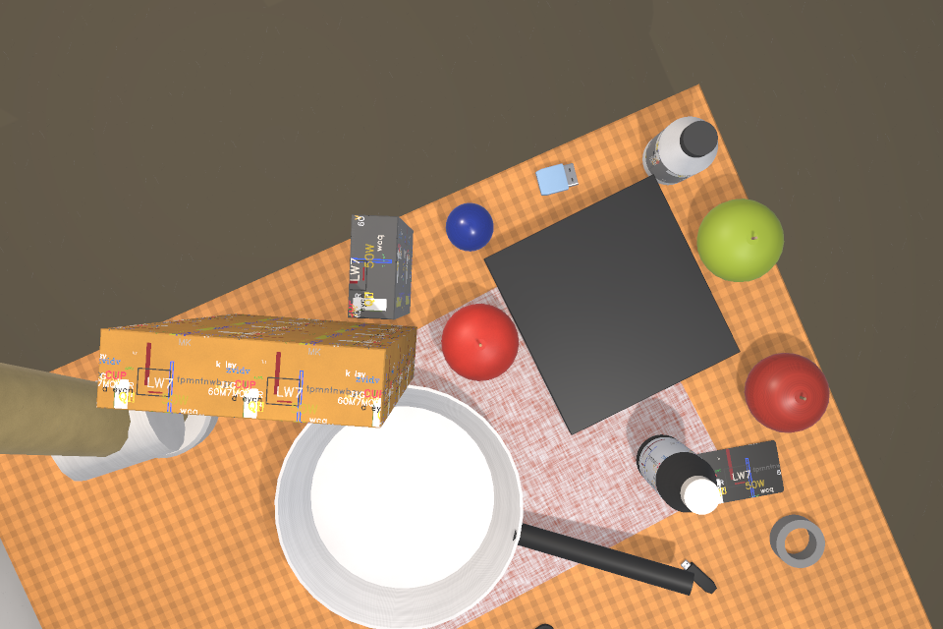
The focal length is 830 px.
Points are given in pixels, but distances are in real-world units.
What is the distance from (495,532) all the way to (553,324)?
216 millimetres

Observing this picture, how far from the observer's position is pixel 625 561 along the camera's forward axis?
788mm

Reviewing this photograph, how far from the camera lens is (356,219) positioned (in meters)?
0.67

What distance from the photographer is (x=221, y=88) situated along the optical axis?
1.75 m

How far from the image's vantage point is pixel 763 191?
1761mm

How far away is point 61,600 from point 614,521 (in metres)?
0.57

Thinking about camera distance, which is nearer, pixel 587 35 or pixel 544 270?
pixel 544 270

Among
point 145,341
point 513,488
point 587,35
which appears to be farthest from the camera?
point 587,35

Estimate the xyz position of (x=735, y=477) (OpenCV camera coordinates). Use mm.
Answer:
(268, 165, 847)

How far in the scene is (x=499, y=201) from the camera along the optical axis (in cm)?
84.1

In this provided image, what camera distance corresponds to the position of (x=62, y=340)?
1773mm

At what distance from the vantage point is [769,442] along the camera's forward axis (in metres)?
0.85

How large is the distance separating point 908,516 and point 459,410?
1.40m

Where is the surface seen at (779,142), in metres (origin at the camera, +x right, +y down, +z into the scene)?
(0.649, -0.361, 1.758)

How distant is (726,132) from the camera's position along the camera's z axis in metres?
1.76

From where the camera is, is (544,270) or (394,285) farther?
(544,270)

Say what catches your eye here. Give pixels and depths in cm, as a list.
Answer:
- box [379, 267]: 67.2 cm
- plug [556, 179]: 83.1 cm

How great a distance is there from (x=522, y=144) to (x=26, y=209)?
41.64 inches
